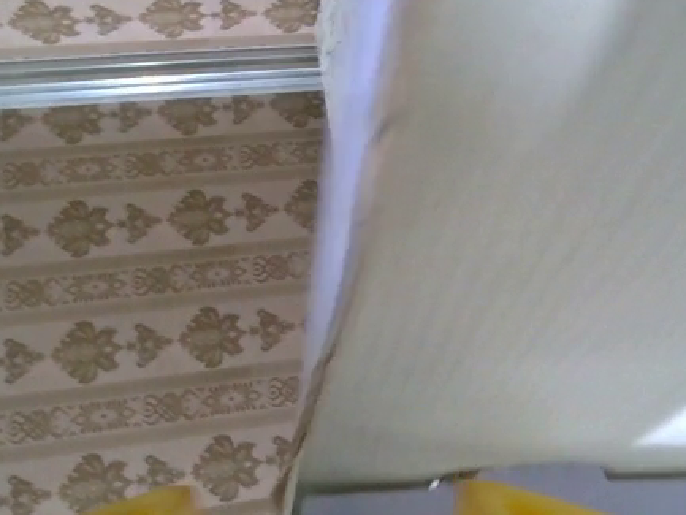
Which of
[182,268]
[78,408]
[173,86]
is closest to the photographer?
[78,408]

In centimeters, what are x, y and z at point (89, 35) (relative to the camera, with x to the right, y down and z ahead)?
(-28.1, -24.6, 68.1)

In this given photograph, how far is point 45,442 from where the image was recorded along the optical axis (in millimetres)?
616

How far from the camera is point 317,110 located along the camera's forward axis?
2.577 ft

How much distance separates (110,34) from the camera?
68.7cm

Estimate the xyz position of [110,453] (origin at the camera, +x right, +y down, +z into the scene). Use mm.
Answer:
(-241, 203, 624)

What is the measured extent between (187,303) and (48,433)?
0.642 feet

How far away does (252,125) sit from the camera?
764mm

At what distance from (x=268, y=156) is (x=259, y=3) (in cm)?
17.1

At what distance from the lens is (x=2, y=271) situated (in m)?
0.660

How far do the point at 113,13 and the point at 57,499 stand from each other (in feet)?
1.671

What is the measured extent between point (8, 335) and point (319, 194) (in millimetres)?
380

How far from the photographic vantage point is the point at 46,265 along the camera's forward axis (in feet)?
2.198

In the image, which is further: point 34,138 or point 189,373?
point 34,138

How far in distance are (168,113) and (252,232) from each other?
182 mm

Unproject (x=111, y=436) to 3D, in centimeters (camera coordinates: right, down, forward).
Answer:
(-24.2, 18.7, 63.0)

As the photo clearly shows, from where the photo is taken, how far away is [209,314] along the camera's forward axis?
27.00 inches

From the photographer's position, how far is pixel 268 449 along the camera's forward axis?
0.653 metres

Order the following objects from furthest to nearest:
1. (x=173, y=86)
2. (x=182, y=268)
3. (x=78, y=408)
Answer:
(x=173, y=86) → (x=182, y=268) → (x=78, y=408)

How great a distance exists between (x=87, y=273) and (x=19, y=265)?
73 mm

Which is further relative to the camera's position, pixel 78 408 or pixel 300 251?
pixel 300 251

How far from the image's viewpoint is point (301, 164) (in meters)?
0.760
